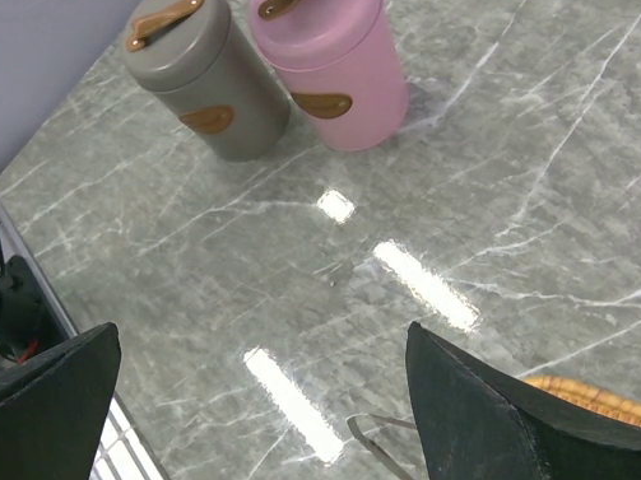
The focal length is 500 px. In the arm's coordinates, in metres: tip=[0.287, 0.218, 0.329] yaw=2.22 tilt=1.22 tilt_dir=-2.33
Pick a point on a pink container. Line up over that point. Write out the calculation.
Pink container: pixel (325, 41)
Going straight down, the gripper lands at: (424, 402)
Error right in the image: about -0.026 m
Error up in the image: about 0.251 m
Image right, in the arm's axes = (cos(yaw), sin(yaw)) = (cos(2.22), sin(2.22)) = (-0.605, 0.797)
Image up, in the arm's axes = (-sin(yaw), cos(yaw)) = (-0.797, -0.605)
Move = error right * image right + error up * image up = -0.026 * (-0.605, 0.797) + 0.251 * (-0.797, -0.605) = (-0.184, -0.173) m
Target = tip + move = (0.287, 0.218) + (-0.184, -0.173) = (0.103, 0.045) m
Length of the move = sqrt((-0.184)^2 + (-0.173)^2) = 0.253 m
Already lined up (within 0.02 m)? 0.253 >= 0.02, so no
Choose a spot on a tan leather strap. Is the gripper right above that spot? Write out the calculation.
Tan leather strap: pixel (147, 26)
Going straight down, the gripper lands at: (424, 402)
Error right in the image: about -0.181 m
Error up in the image: about 0.309 m
Image right, in the arm's axes = (cos(yaw), sin(yaw)) = (cos(2.22), sin(2.22)) = (-0.605, 0.797)
Image up, in the arm's axes = (-sin(yaw), cos(yaw)) = (-0.797, -0.605)
Move = error right * image right + error up * image up = -0.181 * (-0.605, 0.797) + 0.309 * (-0.797, -0.605) = (-0.137, -0.331) m
Target = tip + move = (0.287, 0.218) + (-0.137, -0.331) = (0.150, -0.113) m
Length of the move = sqrt((-0.137)^2 + (-0.331)^2) = 0.358 m
Lined up (within 0.02 m)? 0.358 >= 0.02, so no
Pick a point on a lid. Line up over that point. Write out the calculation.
Lid: pixel (184, 17)
Going straight down, the gripper lands at: (424, 402)
Error right in the image: about -0.150 m
Error up in the image: about 0.316 m
Image right, in the arm's axes = (cos(yaw), sin(yaw)) = (cos(2.22), sin(2.22)) = (-0.605, 0.797)
Image up, in the arm's axes = (-sin(yaw), cos(yaw)) = (-0.797, -0.605)
Move = error right * image right + error up * image up = -0.150 * (-0.605, 0.797) + 0.316 * (-0.797, -0.605) = (-0.161, -0.311) m
Target = tip + move = (0.287, 0.218) + (-0.161, -0.311) = (0.126, -0.093) m
Length of the move = sqrt((-0.161)^2 + (-0.311)^2) = 0.350 m
Already lined up (within 0.02 m)? 0.350 >= 0.02, so no
